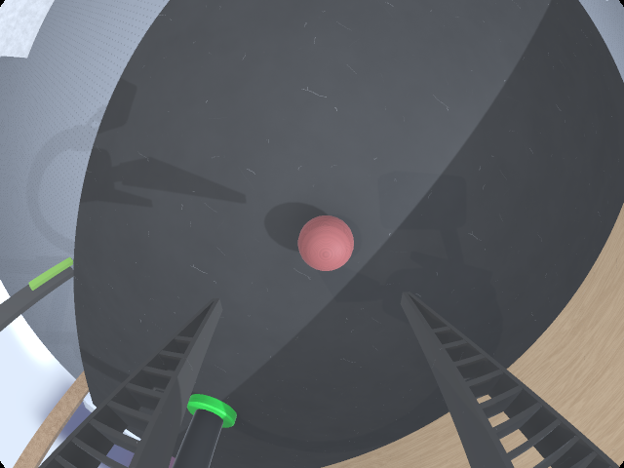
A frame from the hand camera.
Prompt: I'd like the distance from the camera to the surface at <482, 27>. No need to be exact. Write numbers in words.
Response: Thirteen centimetres.

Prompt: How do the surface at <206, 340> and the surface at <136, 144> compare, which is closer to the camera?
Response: The surface at <206, 340>.

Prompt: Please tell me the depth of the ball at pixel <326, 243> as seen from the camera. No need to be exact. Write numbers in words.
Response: Sixteen centimetres.

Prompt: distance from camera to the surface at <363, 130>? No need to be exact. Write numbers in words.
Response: Seventeen centimetres.

